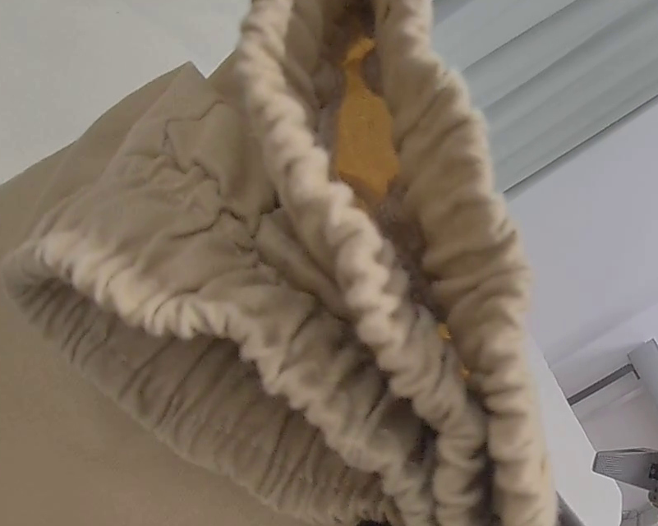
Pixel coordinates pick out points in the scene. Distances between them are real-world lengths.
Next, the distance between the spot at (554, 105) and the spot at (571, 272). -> ~81 centimetres
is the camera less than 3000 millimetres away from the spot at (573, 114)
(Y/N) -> Y
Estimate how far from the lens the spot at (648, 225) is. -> ~163 centimetres
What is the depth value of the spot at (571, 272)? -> ~183 centimetres
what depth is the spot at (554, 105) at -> ~159 centimetres
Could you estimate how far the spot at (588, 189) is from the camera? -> ~181 centimetres
